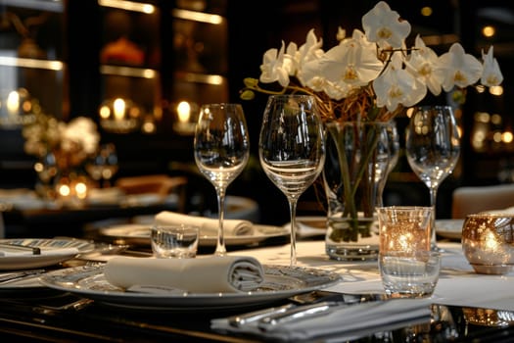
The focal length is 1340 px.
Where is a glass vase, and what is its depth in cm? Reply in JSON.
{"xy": [354, 187], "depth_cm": 186.2}
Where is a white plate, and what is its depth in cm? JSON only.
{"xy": [189, 301], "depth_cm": 131.8}
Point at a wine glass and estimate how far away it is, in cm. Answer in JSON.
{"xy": [292, 148], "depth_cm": 165.5}
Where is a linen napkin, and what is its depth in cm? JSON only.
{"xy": [188, 273], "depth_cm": 136.1}
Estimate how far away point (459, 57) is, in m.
1.832
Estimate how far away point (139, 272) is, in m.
1.387
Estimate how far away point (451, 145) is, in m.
1.942
